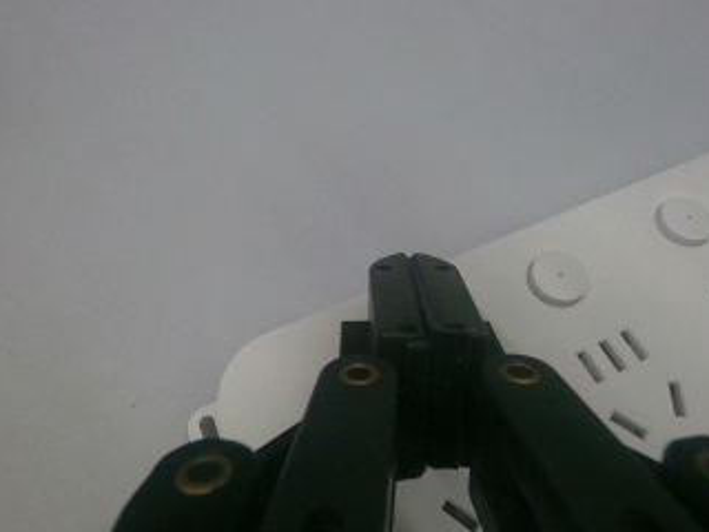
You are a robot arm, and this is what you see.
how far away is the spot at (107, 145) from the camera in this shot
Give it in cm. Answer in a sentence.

Relative to the camera, the spot at (107, 145) sits at a depth of 18.0 cm.

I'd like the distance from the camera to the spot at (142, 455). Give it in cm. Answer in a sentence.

From the viewpoint of this photo, the spot at (142, 455) is 12.7 cm away.

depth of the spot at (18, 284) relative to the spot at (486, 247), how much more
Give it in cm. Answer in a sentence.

The depth of the spot at (18, 284) exceeds that of the spot at (486, 247) by 3.0 cm.

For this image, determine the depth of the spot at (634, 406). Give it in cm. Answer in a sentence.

Along the camera's viewing axis, the spot at (634, 406) is 10.1 cm out.

